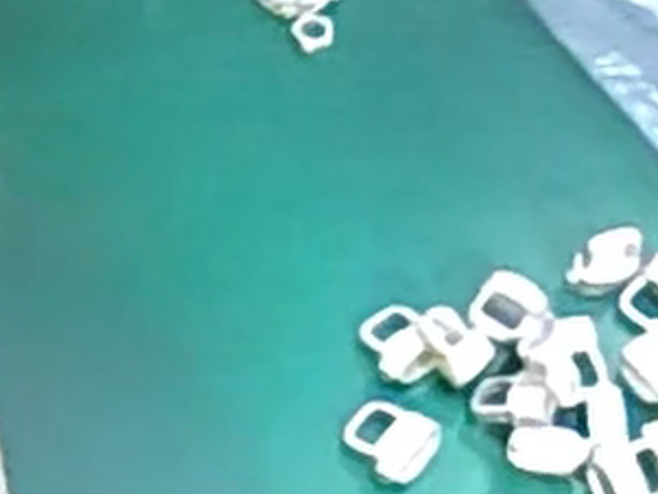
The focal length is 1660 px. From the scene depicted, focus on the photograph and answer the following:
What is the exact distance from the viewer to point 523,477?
0.336 m

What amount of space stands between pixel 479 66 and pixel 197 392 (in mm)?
113

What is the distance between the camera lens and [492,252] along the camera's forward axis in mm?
368

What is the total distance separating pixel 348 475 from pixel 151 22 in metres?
0.130

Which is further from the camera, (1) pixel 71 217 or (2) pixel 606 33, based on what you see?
(2) pixel 606 33

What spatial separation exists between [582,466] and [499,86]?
4.20 inches

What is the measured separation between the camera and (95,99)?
38.7cm

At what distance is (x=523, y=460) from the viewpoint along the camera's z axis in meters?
0.332

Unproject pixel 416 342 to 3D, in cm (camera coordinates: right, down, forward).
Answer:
(1.8, 2.0, 34.6)

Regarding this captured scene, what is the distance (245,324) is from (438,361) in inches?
1.66

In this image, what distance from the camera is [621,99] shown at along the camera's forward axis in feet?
1.288

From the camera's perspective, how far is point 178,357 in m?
0.351

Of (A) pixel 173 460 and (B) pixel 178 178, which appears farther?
(B) pixel 178 178

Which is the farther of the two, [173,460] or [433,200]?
[433,200]

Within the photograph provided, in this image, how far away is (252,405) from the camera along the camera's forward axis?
0.344 meters

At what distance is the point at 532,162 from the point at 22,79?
12.1 cm

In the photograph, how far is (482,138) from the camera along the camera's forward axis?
38.9 cm

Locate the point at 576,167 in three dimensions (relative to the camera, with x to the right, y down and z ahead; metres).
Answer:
(0.057, -0.018, 0.384)

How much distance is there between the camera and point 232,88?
391mm

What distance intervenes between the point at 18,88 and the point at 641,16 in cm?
15.2

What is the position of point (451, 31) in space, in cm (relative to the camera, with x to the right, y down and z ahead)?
(3.0, -5.3, 41.0)
